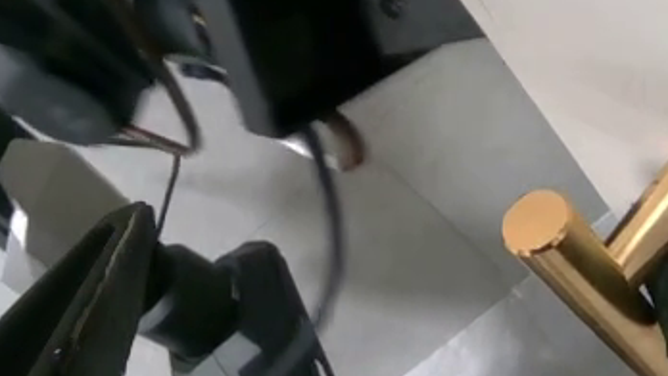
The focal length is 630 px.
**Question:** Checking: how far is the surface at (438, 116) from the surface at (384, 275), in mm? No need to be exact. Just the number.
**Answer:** 246

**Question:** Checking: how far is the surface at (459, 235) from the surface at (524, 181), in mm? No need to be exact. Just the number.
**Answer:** 108

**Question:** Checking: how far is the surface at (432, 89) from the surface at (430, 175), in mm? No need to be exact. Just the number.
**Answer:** 117

